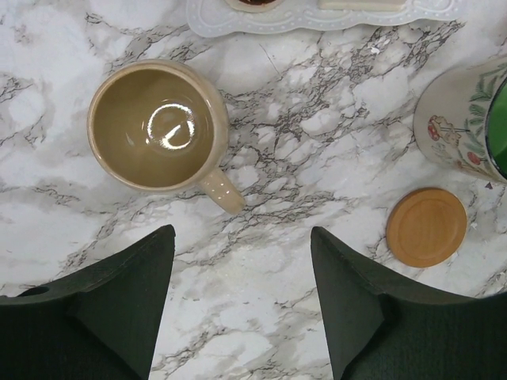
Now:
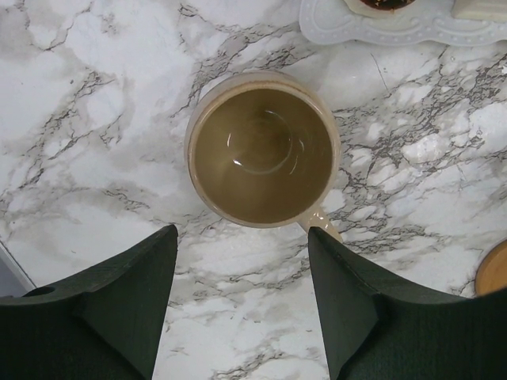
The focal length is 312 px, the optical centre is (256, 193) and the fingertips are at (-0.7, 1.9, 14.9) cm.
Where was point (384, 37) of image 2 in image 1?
[262, 27]
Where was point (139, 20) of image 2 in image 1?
[49, 29]
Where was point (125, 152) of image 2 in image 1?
[50, 149]
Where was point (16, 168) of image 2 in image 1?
out of view
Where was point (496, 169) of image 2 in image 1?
[384, 134]
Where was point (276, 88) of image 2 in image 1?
[154, 68]
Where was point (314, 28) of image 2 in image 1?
[201, 24]
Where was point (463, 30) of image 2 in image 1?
[327, 18]
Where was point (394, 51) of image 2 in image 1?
[279, 40]
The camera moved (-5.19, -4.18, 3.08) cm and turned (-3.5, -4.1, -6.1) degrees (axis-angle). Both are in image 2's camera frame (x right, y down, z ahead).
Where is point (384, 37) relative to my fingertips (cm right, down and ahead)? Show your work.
In image 1: (262, 27)
Lens distortion: small
With the camera's turn undone = (262, 27) rotated by (3.5, 4.1, 6.1) degrees = (304, 3)
Shift in x = 304 - 384 = -80 px
Pixels from centre = 304 - 256 = 48 px
Depth = (focal length * move right - pixels from centre * move ahead) / shift = (312 * (-5.19) - 48 * 3.08) / (-80) = (-1619.28 - 147.84) / (-80) = -1767.12 / (-80) = 22.1 cm
Right of the camera: about 9.2 cm
Down from the camera: about -11.2 cm
From the fingertips = (right, down, depth) - fingertips = (9.2, -11.2, 22.1) - (-0.7, 1.9, 14.9) = (9.9, -13.1, 7.2) cm
Would closing now pinch that exact spot? no
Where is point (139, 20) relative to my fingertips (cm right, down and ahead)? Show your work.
In image 1: (49, 29)
Lens distortion: small
With the camera's turn undone = (49, 29) rotated by (3.5, 4.1, 6.1) degrees = (92, -9)
Shift in x = 92 - 139 = -47 px
Pixels from centre = 92 - 256 = -164 px
Depth = (focal length * move right - pixels from centre * move ahead) / shift = (312 * (-5.19) - (-164) * 3.08) / (-47) = (-1619.28 - (-505.12)) / (-47) = -1114.16 / (-47) = 23.7 cm
Right of the camera: about -9.1 cm
Down from the camera: about -13.4 cm
From the fingertips = (right, down, depth) - fingertips = (-9.1, -13.4, 23.7) - (-0.7, 1.9, 14.9) = (-8.4, -15.3, 8.8) cm
Would closing now pinch that exact spot? no
